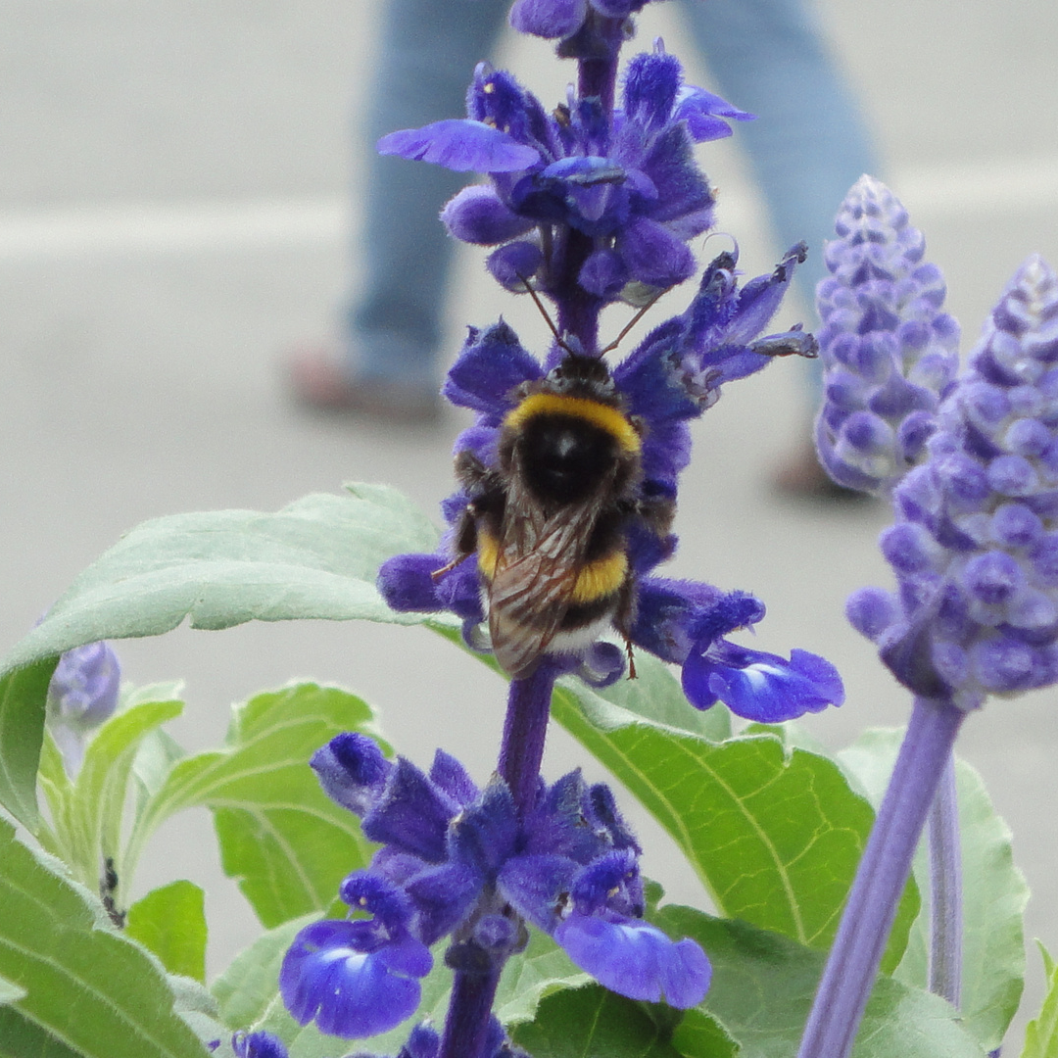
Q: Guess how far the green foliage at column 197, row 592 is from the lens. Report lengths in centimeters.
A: 17.3 cm
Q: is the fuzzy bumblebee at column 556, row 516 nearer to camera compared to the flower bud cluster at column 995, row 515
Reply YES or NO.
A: NO
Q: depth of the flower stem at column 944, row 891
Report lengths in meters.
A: 0.175 m
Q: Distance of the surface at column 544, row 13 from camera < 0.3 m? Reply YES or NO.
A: YES
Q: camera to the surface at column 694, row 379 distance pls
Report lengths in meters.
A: 0.167 m
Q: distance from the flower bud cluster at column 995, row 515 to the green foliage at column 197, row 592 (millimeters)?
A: 52 mm
